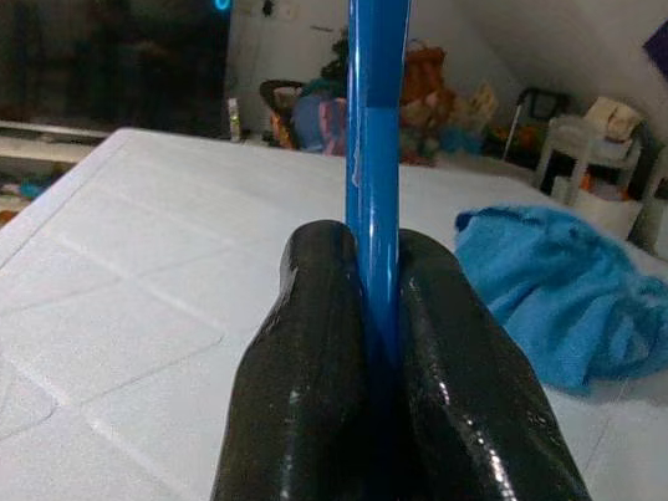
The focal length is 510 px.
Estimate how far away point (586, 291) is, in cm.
37.8
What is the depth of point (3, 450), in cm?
24.3
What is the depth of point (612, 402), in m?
0.365
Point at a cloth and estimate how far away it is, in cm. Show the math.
Pixel: (560, 285)
Endpoints: (514, 208), (639, 376)
Apparent span = √((639 − 514)² + (376 − 208)²) = 209 px
True span ≈ 16.4 cm
Depth = focal length × true span / apparent span = 510 × 16.4 / 209 = 40.0 cm
